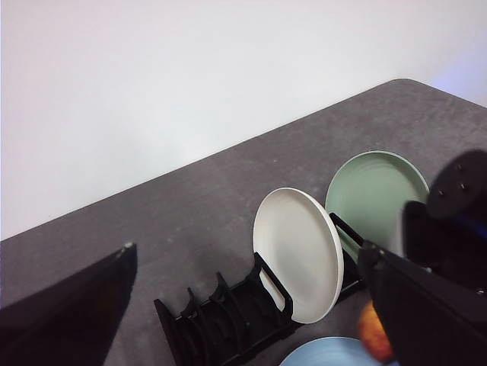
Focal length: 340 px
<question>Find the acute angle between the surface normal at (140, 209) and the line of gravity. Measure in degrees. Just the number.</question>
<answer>0</answer>
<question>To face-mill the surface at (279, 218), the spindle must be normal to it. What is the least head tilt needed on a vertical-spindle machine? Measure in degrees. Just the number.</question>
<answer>65</answer>
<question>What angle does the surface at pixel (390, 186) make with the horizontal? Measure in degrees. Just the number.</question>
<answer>55</answer>
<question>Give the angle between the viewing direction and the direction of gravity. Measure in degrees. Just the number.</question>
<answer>51</answer>
